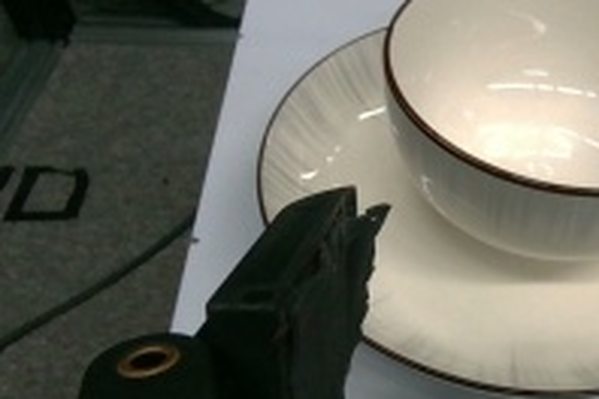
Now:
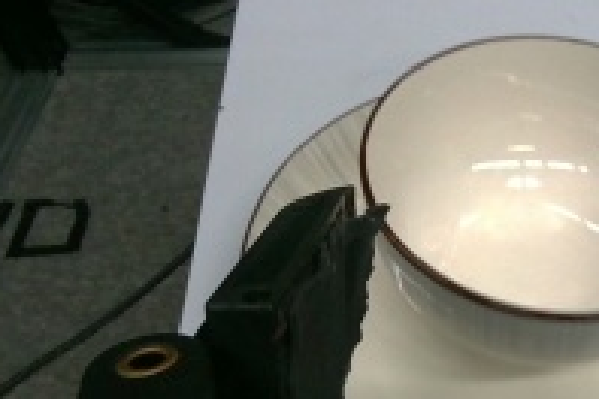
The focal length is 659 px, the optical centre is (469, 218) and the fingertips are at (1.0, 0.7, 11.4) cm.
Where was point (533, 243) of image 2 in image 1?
[543, 154]
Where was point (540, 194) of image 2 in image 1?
[551, 113]
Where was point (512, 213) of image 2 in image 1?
[523, 131]
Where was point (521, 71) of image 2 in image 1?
out of view
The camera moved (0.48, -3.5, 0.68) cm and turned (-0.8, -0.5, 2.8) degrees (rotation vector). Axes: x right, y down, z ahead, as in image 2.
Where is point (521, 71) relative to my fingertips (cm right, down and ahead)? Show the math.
Match in image 1: out of view, so can't triangulate
Depth ≈ 23.6 cm
Right of the camera = (x − centre x) × depth ÷ focal length = (521 − 469) × 23.6 ÷ 659 = 1.9 cm
Down from the camera = (y − centre y) × depth ÷ focal length = (71 − 218) × 23.6 ÷ 659 = -5.3 cm
Offset = (right, down, depth) − fingertips = (1.9, -5.3, 23.6) − (1.0, 0.7, 11.4) = (0.9, -6.0, 12.2) cm
Between the fingers? no
